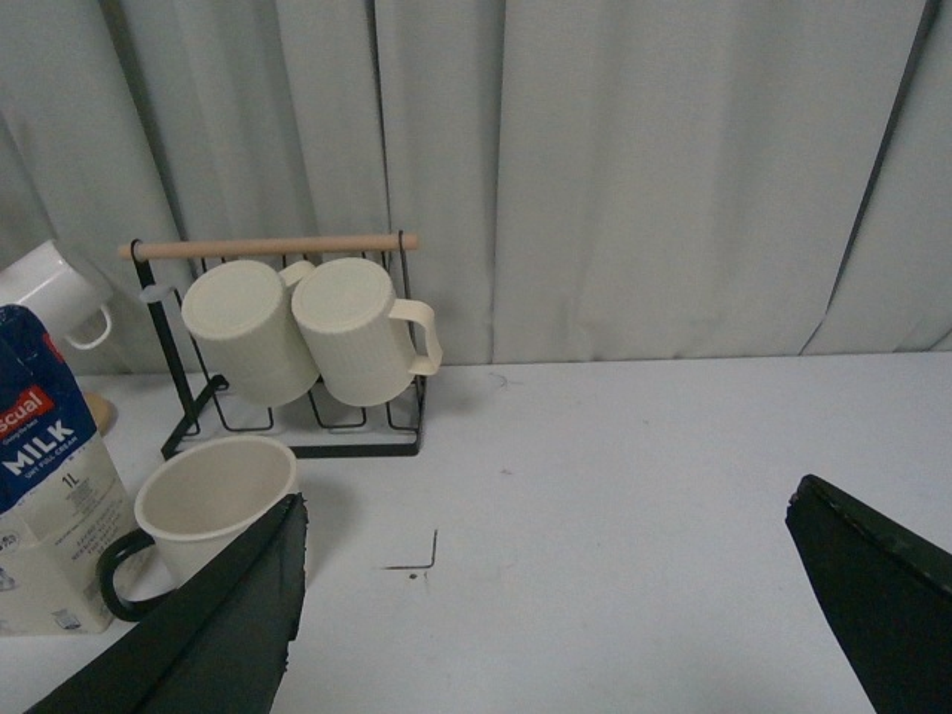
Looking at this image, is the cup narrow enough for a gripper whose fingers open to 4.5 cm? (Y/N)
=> N
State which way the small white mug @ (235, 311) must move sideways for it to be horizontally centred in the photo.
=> right
